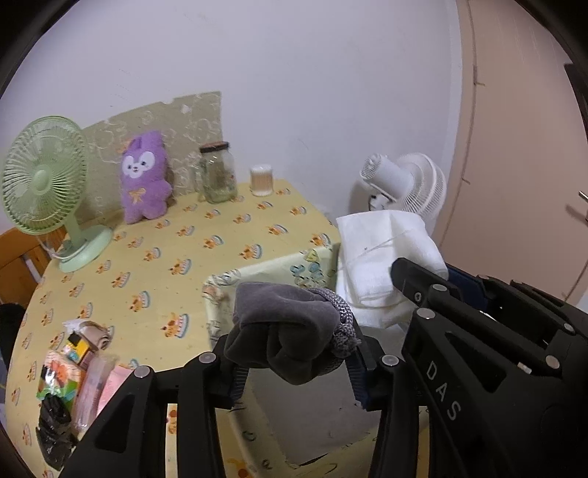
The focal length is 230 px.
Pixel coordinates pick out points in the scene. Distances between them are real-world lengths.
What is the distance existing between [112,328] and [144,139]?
17.79 inches

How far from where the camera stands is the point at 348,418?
157mm

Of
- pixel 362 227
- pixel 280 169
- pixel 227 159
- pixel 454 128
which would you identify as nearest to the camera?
pixel 362 227

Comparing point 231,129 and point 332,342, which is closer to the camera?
point 332,342

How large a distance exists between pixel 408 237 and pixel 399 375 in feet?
0.301

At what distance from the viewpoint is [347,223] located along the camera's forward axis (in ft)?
0.547

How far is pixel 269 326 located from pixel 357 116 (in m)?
0.774

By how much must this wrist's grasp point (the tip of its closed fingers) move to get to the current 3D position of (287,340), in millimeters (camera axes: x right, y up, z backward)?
(-3, 9, 63)

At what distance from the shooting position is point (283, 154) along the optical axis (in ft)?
2.054

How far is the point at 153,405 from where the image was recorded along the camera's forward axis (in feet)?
0.161

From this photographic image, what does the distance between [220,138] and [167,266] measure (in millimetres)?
395

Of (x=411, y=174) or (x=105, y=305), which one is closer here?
(x=105, y=305)

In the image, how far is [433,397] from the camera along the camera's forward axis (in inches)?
1.75

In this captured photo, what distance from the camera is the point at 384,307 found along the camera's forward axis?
133 mm

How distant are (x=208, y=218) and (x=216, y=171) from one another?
0.117 metres

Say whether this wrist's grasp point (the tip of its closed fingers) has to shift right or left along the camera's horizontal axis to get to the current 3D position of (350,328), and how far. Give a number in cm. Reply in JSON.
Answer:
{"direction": "right", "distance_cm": 2.2}

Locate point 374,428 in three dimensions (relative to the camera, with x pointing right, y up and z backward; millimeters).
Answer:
(68, -149, -147)

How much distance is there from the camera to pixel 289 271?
18.5cm

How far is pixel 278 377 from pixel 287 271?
0.336ft

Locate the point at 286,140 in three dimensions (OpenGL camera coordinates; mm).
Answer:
(-30, 345, -605)

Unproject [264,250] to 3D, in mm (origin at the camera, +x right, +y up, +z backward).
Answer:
(-52, 10, -360)

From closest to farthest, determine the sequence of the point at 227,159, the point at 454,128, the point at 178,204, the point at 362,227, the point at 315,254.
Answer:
the point at 362,227
the point at 315,254
the point at 227,159
the point at 178,204
the point at 454,128

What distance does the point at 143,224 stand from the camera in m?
0.445

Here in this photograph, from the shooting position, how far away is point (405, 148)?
30.63 inches

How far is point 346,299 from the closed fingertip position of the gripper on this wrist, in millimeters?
33

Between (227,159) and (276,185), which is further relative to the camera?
(276,185)

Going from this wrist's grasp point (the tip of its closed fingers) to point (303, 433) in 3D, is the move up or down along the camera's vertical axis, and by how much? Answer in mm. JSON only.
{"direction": "down", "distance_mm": 111}
